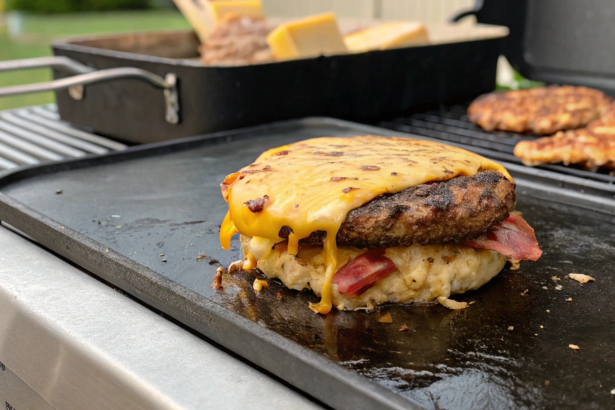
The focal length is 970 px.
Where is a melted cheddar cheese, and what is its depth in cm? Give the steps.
Position in the image: (331, 187)
Edges: (225, 217), (500, 165)
Size in pixels = sqrt((500 - 225)^2 + (217 - 165)^2) = 280 px
Real size ≈ 11.5 cm
Depth = focal length * real size / size in pixels = 970 * 11.5 / 280 = 39.8 cm
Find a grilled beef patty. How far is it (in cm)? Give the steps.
Position in the image: (427, 214)
Edges: (281, 237), (513, 194)
Size in pixels = sqrt((513 - 281)^2 + (237 - 194)^2) = 236 px
Real size ≈ 9.4 cm
Depth = focal length * real size / size in pixels = 970 * 9.4 / 236 = 38.6 cm
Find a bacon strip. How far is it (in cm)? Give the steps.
Position in the image: (493, 239)
Edges: (332, 281), (534, 233)
Size in pixels = sqrt((534 - 332)^2 + (281 - 233)^2) = 208 px
Real size ≈ 8.5 cm
Depth = focal length * real size / size in pixels = 970 * 8.5 / 208 = 39.6 cm
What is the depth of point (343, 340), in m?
0.359
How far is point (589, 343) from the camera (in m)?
0.358
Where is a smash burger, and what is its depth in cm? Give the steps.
Position in the image: (375, 219)
Edges: (230, 212), (532, 229)
Size in pixels = sqrt((532 - 230)^2 + (229 - 212)^2) = 302 px
Real size ≈ 12.2 cm
Depth = focal length * real size / size in pixels = 970 * 12.2 / 302 = 39.2 cm
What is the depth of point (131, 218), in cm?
46.3
